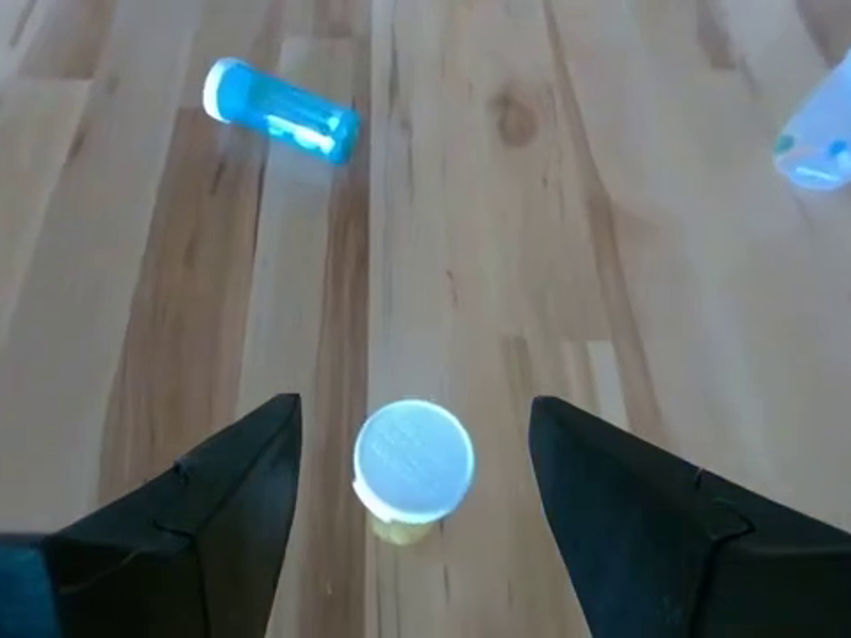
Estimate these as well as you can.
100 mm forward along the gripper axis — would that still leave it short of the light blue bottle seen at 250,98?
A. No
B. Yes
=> B. Yes
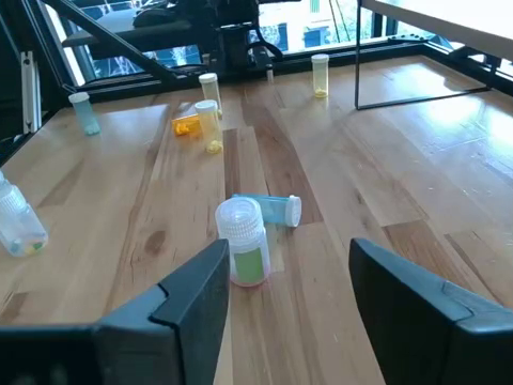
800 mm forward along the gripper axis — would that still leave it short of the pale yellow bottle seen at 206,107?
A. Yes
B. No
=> B. No
